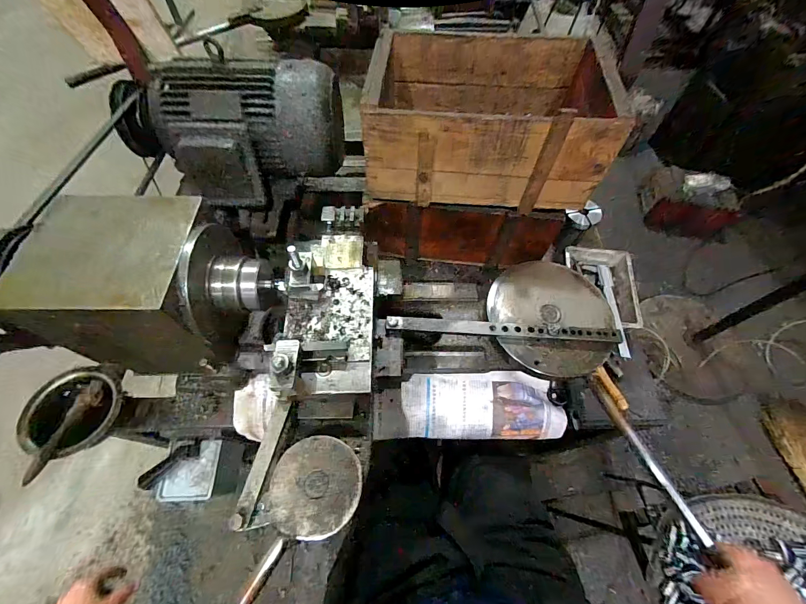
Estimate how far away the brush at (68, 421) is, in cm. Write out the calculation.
Opposite edges: (104, 383), (21, 482)
Real size parallel to the image plane ~ 19.2 cm
Size in the image = sqrt((104 - 21)**2 + (482 - 383)**2) = 129 px
Focal length ~ 350 px
Depth = focal length * real size / size in the image = 350 * 19.2 / 129 = 52.1 cm
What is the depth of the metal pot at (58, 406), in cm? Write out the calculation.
Opposite edges: (21, 412), (119, 412)
Real size parallel to the image plane ~ 15.3 cm
Size in the image = 119 - 21 = 98 px
Depth = focal length * real size / size in the image = 350 * 15.3 / 98 = 54.6 cm
